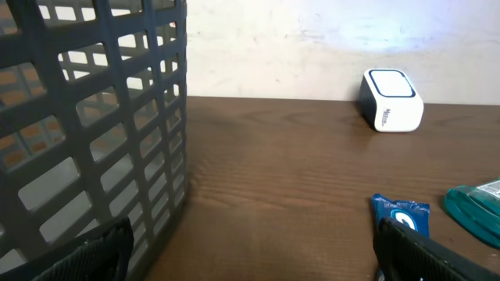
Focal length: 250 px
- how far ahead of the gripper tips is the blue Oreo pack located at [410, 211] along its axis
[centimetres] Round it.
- 15 cm
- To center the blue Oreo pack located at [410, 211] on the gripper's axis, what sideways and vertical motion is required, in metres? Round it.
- Right by 0.18 m; down by 0.12 m
